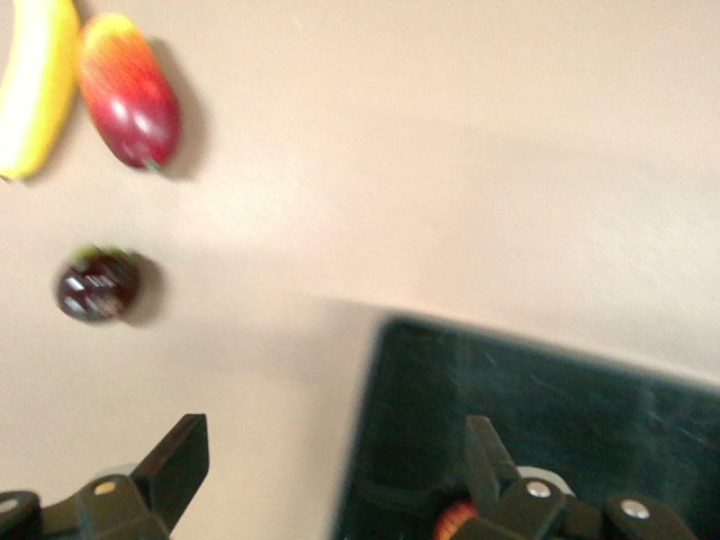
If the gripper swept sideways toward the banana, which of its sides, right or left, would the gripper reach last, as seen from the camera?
left
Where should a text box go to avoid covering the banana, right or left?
right
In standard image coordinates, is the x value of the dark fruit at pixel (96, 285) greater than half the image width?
no
